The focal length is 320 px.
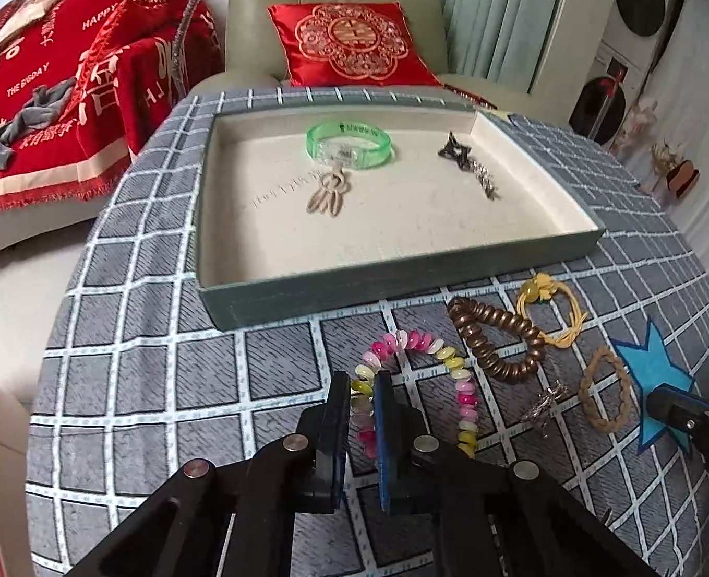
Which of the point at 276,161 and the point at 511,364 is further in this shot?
the point at 276,161

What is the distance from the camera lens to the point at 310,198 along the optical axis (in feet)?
0.724

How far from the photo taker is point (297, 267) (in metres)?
0.182

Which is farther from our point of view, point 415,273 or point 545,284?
point 545,284

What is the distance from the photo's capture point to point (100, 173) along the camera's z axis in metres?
0.580

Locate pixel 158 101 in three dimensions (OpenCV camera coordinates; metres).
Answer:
(-0.467, -0.447, 0.564)

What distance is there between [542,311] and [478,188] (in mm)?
126

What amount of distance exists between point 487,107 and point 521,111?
0.121 meters

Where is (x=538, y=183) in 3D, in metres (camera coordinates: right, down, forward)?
(0.177, -0.103, 0.265)

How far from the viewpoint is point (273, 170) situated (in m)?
0.241

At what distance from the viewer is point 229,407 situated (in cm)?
13.3

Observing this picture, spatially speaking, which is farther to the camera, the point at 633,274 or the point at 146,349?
the point at 633,274

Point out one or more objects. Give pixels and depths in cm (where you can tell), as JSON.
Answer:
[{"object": "dark hair clip", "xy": [468, 164], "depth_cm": 27.4}, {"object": "grey-green tray", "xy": [391, 280], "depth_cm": 16.2}, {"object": "green bangle", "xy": [349, 143]}, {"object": "brown coil hair tie", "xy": [494, 347]}, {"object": "red cushion", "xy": [349, 45], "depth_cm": 66.6}, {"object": "braided tan bracelet", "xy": [606, 390]}]

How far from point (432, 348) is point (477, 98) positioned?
77.2 cm

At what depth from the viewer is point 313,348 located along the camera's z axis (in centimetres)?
15.6

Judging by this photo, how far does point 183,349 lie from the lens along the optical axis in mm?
148

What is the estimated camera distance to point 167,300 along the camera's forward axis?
16.4 cm

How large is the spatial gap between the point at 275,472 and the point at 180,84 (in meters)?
0.779
